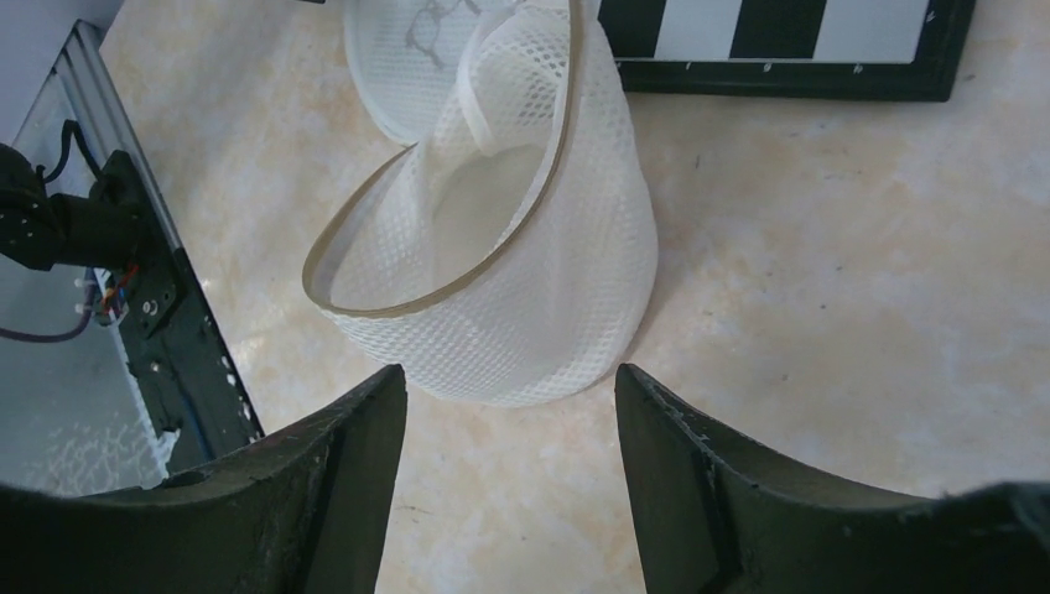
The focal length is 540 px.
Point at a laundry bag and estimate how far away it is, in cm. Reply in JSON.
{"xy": [479, 271], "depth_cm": 16.9}
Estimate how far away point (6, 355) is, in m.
0.64
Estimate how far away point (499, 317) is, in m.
0.19
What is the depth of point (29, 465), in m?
0.59
